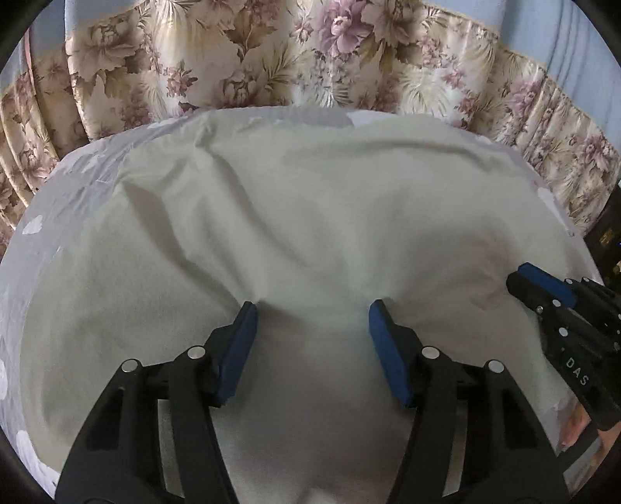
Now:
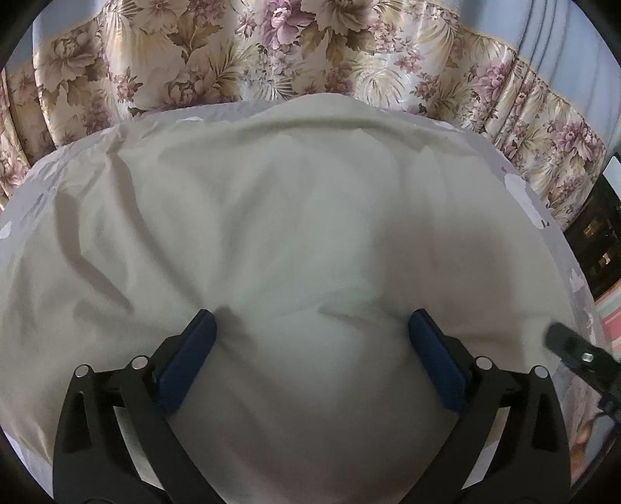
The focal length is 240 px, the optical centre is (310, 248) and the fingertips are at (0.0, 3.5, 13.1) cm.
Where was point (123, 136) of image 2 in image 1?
[213, 130]
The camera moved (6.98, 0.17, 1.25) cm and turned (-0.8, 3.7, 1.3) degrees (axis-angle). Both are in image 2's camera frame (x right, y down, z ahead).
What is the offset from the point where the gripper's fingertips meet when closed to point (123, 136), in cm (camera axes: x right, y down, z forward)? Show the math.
In image 1: (213, 130)
Lens distortion: too large to triangulate
Estimated depth ≈ 13.8 cm
Right of the camera ≈ -15.6 cm
Down from the camera ≈ -9.3 cm
Offset = (right, down, depth) - fingertips = (-15.6, -9.3, 13.8) - (0.0, 3.5, 13.1) = (-15.6, -12.8, 0.7) cm
Would closing now pinch that exact spot? no
